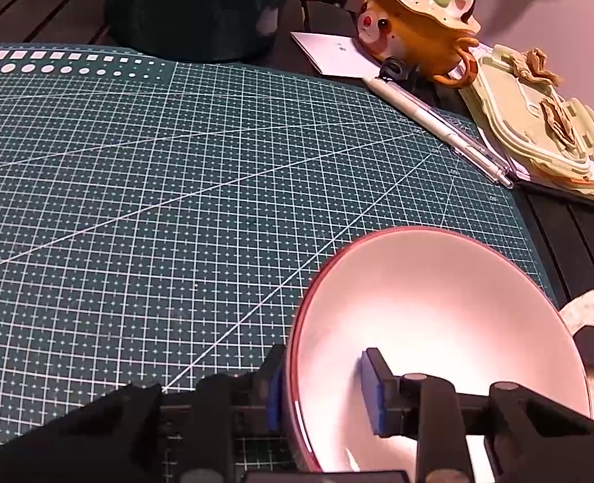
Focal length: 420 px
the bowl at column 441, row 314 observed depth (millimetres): 158
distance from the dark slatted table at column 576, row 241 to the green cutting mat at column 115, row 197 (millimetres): 339
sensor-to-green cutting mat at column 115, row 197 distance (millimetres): 193
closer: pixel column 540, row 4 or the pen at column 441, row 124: pen at column 441, row 124
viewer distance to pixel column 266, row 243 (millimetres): 204
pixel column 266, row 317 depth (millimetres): 180
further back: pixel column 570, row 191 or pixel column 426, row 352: pixel column 570, row 191
